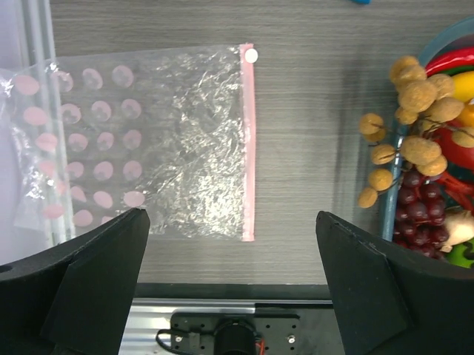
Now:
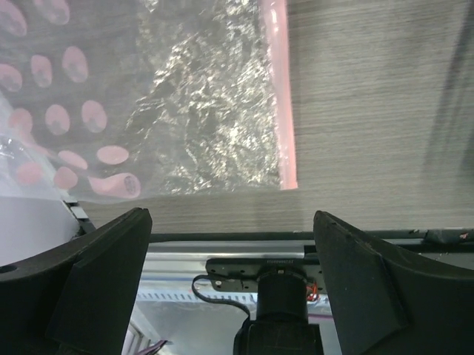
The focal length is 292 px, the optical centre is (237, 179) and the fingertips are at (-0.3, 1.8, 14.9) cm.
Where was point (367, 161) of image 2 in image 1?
[297, 224]
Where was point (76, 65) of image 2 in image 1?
[133, 139]
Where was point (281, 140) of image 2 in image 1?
[246, 201]
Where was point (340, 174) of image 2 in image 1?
[281, 233]
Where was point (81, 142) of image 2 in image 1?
[115, 186]
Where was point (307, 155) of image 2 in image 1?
[261, 217]
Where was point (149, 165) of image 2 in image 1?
[155, 210]
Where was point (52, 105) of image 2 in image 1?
[103, 161]
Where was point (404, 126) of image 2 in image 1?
[316, 201]
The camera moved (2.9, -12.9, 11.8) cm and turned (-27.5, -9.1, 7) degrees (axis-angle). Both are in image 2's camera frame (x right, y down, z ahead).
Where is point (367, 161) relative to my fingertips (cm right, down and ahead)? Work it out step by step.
In image 1: (297, 224)
Lens distortion: small
Corrected for the turn = (297, 224) rotated by (27.5, 9.1, -7) degrees = (349, 67)
Parallax in y = 67 - 161 = -94 px
Pixels from centre = 67 - 179 = -112 px
Depth = (focal length * move down - pixels from centre * move ahead) / parallax = (292 * (-12.9) - (-112) * 11.8) / (-94) = (-3766.8 - (-1321.6)) / (-94) = -2445.2 / (-94) = 26.0 cm
Right of the camera = (x - centre x) * depth / focal length = (367 - 237) * 26.0 / 292 = 11.6 cm
Down from the camera = (y - centre y) * depth / focal length = (161 - 179) * 26.0 / 292 = -1.6 cm
Offset = (right, down, depth) - fingertips = (11.6, -1.6, 26.0) - (-0.3, 1.8, 14.9) = (11.9, -3.4, 11.1) cm
Between the fingers? no
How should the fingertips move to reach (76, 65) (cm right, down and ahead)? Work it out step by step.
In image 1: (133, 139)
Lens distortion: small
Corrected for the turn = (133, 139) rotated by (27.5, 9.1, -7) degrees = (155, -7)
Parallax in x = 155 - 76 = 79 px
Pixels from centre = 155 - 237 = -82 px
Depth = (focal length * move right - pixels from centre * move ahead) / parallax = (292 * 2.9 - (-82) * 11.8) / 79 = (846.8 - (-967.6)) / 79 = 1814.4 / 79 = 23.0 cm
Right of the camera: about -12.9 cm
Down from the camera: about -9.1 cm
Offset = (right, down, depth) - fingertips = (-12.9, -9.1, 23.0) - (-0.3, 1.8, 14.9) = (-12.6, -10.9, 8.1) cm
Between the fingers? no
